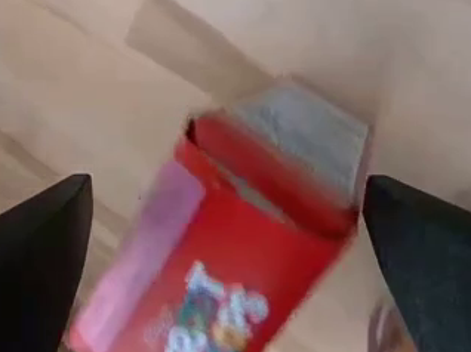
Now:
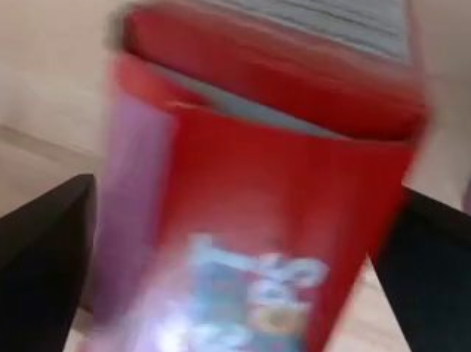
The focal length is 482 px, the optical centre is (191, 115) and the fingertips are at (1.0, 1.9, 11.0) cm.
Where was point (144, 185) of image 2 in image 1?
[171, 226]
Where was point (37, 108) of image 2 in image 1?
[45, 134]
